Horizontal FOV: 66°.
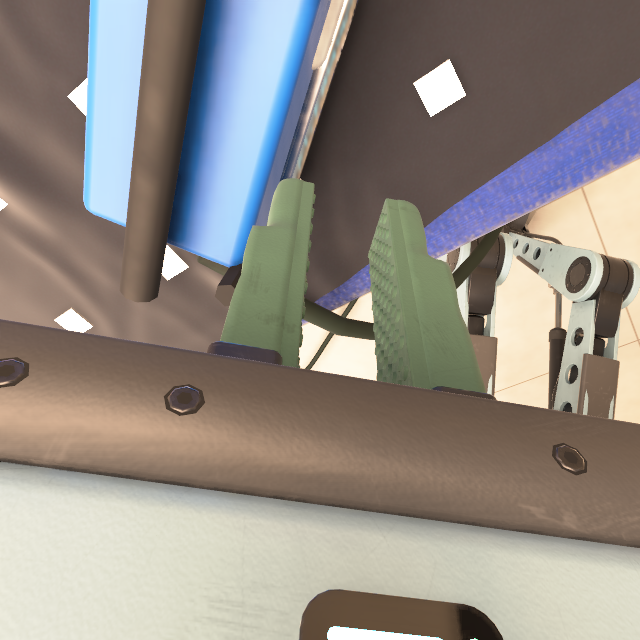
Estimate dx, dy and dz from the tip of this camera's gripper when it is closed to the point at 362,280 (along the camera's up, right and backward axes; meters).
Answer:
(0.002, 0.028, -0.255)

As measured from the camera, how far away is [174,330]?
44.7 centimetres

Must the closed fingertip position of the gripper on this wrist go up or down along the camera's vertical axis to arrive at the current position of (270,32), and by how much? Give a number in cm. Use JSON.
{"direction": "up", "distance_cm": 9.4}

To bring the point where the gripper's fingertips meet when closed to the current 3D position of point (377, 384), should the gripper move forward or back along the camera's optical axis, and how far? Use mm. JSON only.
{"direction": "back", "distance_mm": 81}

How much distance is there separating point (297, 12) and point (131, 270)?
150 mm

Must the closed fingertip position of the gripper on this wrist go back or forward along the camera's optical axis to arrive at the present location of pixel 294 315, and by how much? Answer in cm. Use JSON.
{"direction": "back", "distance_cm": 5.3}

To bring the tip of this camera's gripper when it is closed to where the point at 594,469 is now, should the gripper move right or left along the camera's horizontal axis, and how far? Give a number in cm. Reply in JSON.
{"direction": "right", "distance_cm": 2.9}

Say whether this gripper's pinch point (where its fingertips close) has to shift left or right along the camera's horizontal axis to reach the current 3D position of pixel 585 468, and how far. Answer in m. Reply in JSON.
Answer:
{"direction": "right", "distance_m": 0.028}

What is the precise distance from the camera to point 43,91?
0.319 m

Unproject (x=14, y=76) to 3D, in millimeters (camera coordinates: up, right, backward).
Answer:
(154, -193, -314)

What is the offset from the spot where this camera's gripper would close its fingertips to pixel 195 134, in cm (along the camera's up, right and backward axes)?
(6.2, -6.9, -9.8)

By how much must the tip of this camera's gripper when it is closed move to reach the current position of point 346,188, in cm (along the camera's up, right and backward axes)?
(6.3, 1.2, -20.1)

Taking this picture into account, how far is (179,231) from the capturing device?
28.3 centimetres

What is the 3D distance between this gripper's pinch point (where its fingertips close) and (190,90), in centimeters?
11.4

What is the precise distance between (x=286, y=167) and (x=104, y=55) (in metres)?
0.118

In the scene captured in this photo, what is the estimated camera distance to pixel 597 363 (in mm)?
828

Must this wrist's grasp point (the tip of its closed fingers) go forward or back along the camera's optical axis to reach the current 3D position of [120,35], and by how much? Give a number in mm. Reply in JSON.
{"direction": "forward", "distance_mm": 77}

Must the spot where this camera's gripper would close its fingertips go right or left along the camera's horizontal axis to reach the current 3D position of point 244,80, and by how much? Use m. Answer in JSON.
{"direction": "left", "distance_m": 0.042}

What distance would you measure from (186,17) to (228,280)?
0.128m

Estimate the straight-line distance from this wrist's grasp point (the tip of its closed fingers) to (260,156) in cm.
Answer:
11.8
